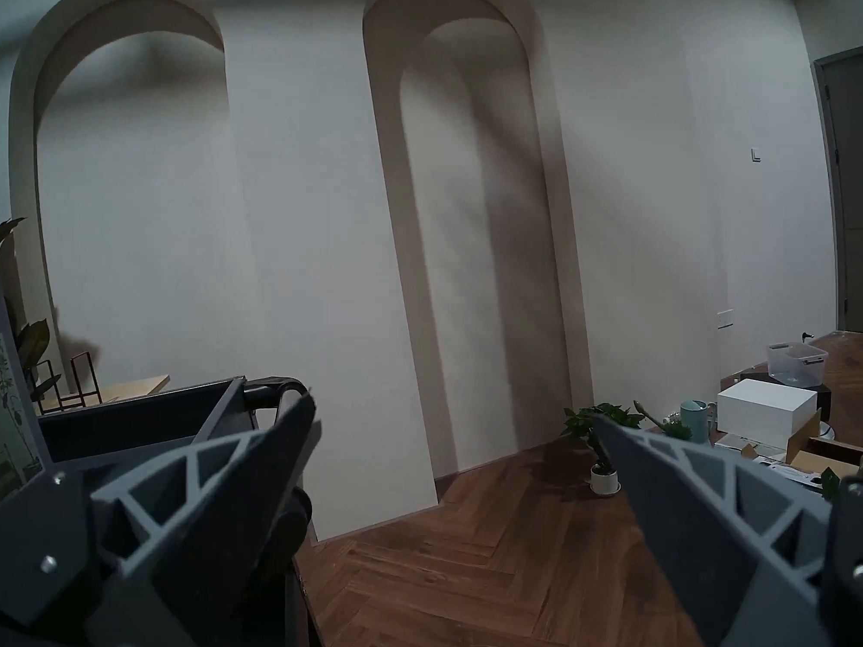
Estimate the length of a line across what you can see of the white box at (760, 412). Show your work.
Physical span: about 30.5 cm
Endpoints: (718, 404), (806, 422)
Apparent span = sqrt((806 - 718)^2 + (422 - 404)^2) = 90 px
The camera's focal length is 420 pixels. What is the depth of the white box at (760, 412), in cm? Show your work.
Distance from the camera = focal length * physical span / apparent span = 420 * 30.5 / 90 = 142.3 cm
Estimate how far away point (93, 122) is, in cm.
131.4
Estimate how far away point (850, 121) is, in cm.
266.8
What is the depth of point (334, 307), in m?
1.486
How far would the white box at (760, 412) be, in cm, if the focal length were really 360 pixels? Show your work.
Distance from the camera = focal length * physical span / apparent span = 360 * 30.5 / 90 = 122.0 cm
